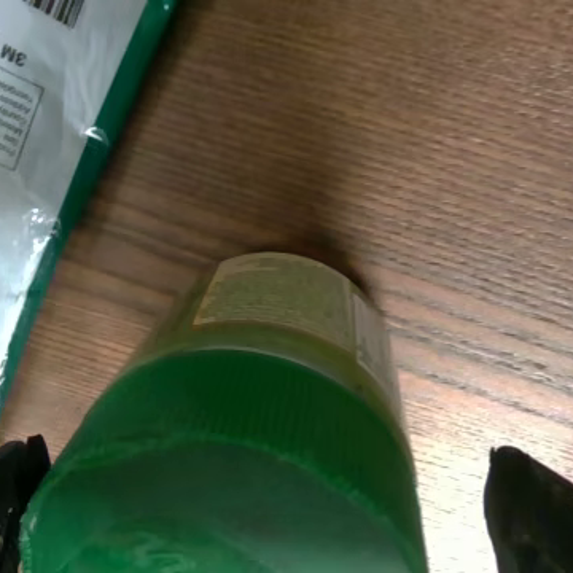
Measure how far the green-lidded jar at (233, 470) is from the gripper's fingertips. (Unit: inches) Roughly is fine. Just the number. 1
